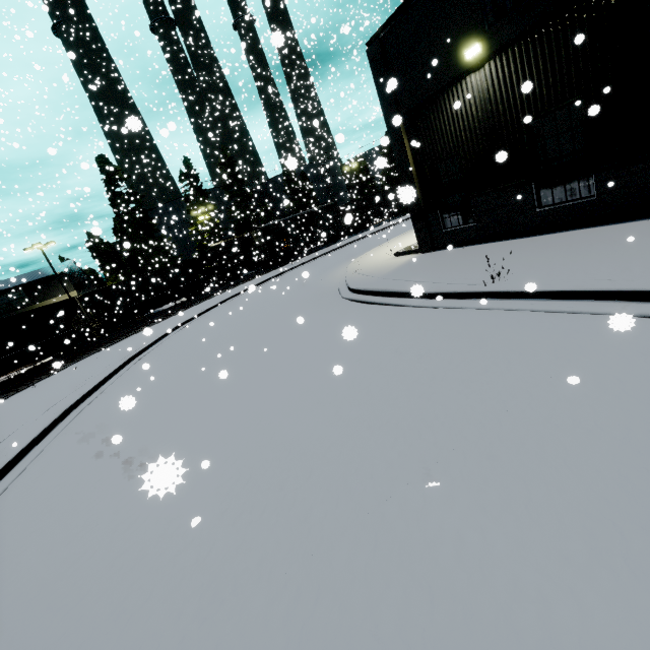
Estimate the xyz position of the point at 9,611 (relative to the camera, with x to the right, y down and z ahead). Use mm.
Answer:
(-3525, 3207, 3633)

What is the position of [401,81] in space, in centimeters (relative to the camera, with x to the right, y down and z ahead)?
(270, -857, 1145)

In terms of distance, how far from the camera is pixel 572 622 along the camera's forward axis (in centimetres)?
198

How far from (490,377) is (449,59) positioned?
409 inches

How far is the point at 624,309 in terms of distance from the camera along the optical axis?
486 centimetres

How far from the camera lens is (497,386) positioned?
4.33 metres

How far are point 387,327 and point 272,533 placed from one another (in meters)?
5.35

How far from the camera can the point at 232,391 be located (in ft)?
24.5

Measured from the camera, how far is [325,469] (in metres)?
3.98

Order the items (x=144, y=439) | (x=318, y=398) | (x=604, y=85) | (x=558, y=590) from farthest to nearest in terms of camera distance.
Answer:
(x=604, y=85) → (x=144, y=439) → (x=318, y=398) → (x=558, y=590)

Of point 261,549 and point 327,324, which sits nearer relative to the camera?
point 261,549

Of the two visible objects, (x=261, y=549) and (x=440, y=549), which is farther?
(x=261, y=549)

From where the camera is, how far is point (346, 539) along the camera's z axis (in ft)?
9.93

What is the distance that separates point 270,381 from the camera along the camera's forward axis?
723 cm

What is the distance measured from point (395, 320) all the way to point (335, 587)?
6.11m

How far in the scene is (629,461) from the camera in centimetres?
277

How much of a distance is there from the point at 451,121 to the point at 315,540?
1227 cm

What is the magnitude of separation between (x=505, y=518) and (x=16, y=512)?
7.72 m

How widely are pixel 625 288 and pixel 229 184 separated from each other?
47.2 meters

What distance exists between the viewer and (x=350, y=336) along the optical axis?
3447 mm

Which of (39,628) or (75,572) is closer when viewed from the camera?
(39,628)

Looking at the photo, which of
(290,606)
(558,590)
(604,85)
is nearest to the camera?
(558,590)

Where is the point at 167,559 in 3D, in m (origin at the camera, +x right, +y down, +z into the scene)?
(-1.72, 2.55, 3.55)
